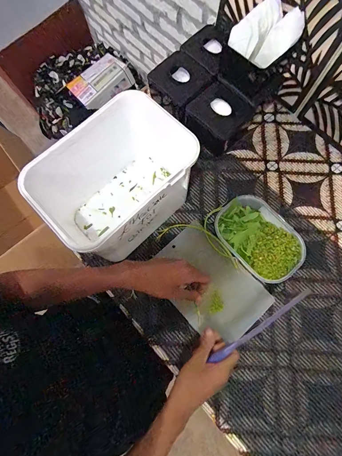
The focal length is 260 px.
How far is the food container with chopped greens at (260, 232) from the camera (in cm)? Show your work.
Edge pixels: (226, 204), (294, 273)
True span ≈ 21.3 cm
Apparent span = √((294 - 226)² + (273 - 204)²) = 97 px
Depth = focal length · true span / apparent span = 260 · 21.3 / 97 = 57.1 cm
